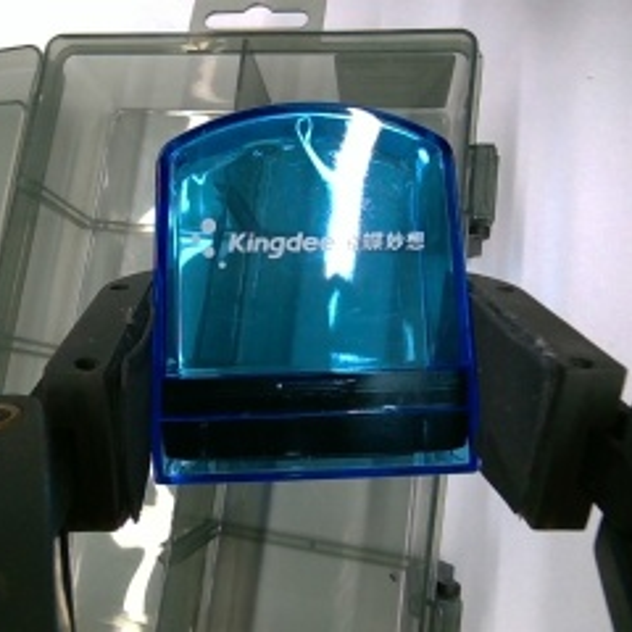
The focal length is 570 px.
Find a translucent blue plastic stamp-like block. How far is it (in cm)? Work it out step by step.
Location: (312, 354)
Edges: (303, 103), (316, 474)
Apparent size = sqrt((316 - 303)^2 + (474 - 103)^2) = 371 px
Physical size ≈ 5.4 cm
Distance = focal length * physical size / apparent size = 570 * 5.4 / 371 = 8.3 cm
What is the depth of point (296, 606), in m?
0.173
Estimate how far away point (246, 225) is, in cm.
8.3
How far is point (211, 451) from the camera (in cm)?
8.1
